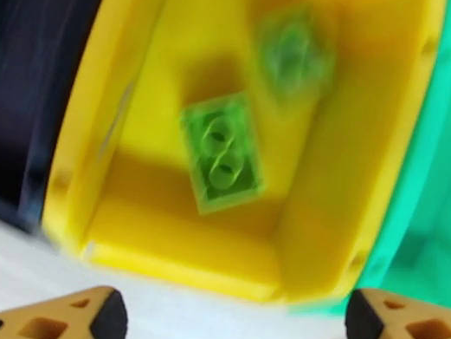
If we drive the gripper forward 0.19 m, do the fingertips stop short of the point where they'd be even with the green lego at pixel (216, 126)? nope
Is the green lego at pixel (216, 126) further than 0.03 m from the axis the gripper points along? nope
